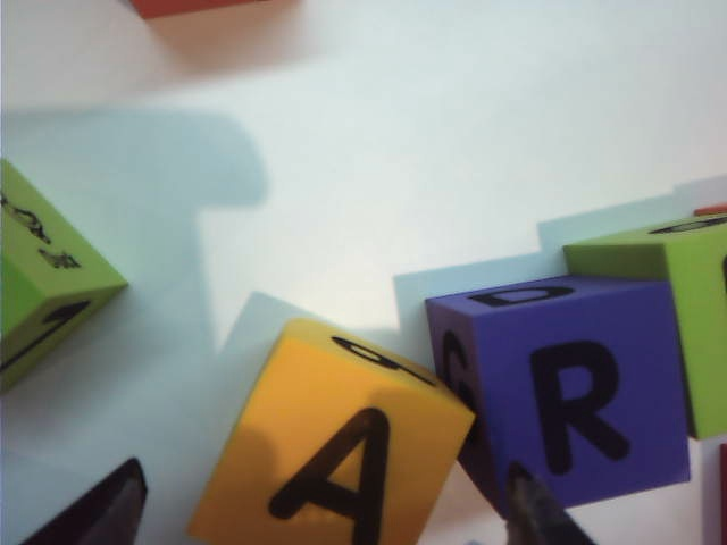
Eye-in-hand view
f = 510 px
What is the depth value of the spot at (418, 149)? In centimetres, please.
16.7 centimetres.

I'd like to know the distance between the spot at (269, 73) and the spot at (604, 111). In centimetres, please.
11.1 centimetres.

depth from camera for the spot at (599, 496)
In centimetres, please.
12.5 centimetres.

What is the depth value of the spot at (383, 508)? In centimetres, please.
11.9 centimetres.

